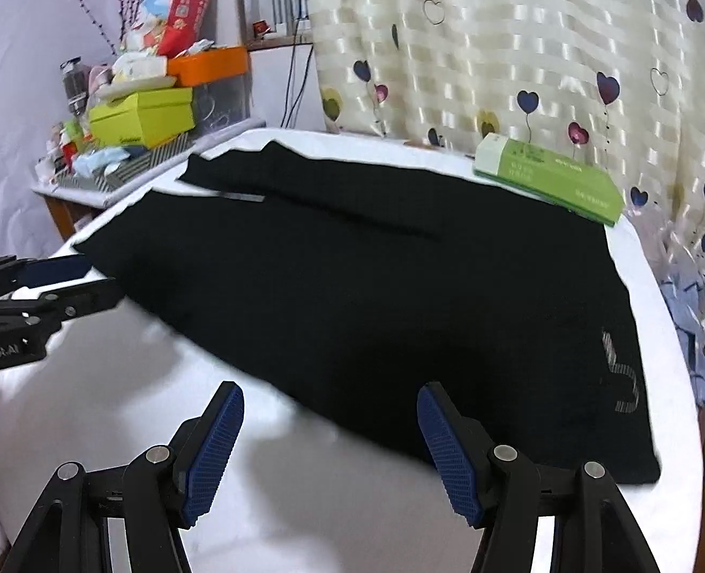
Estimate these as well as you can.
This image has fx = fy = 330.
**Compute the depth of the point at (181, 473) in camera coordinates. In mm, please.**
61 millimetres

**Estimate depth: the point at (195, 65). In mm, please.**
552 millimetres

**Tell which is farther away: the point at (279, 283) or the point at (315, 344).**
the point at (279, 283)

